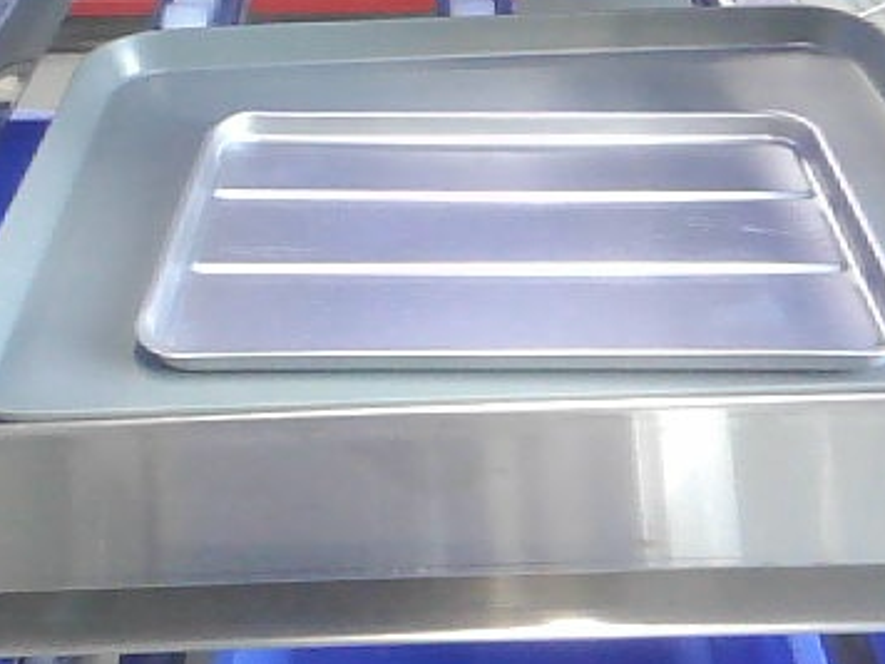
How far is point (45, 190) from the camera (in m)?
0.45
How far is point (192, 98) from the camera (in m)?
0.54
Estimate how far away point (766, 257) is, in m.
0.42
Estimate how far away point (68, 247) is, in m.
0.44
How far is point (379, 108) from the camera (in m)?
0.53
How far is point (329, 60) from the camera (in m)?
0.55
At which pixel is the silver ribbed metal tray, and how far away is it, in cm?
(292, 239), 43.3 cm
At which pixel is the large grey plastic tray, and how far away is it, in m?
(215, 207), 0.451 m
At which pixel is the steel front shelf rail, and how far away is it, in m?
(729, 516), 0.353 m
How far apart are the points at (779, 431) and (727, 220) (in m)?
0.12
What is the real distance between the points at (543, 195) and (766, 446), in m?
0.14
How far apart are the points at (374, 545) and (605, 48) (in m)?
0.27
